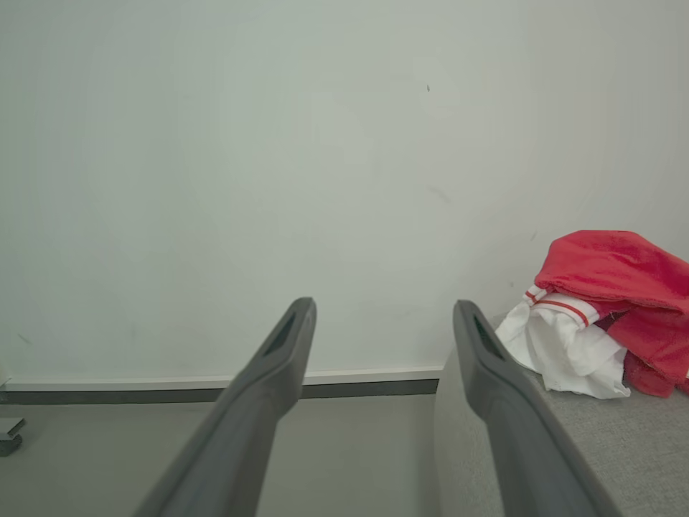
- What depth would a depth sensor at the camera report for the surface at 50,104?
- 62.3 cm
- What is the depth value of the surface at 215,373?
- 79.5 cm
- From the camera's point of view, which is nearer: the surface at 197,359 or the surface at 293,25?
- the surface at 293,25
- How much is the distance from the surface at 50,104 to the surface at 197,359?
- 52.0 cm
- In this picture, how far from the camera is the surface at 662,52?
- 46.0 cm
- Is the surface at 204,381 or the surface at 486,357 the nearer one?
- the surface at 486,357
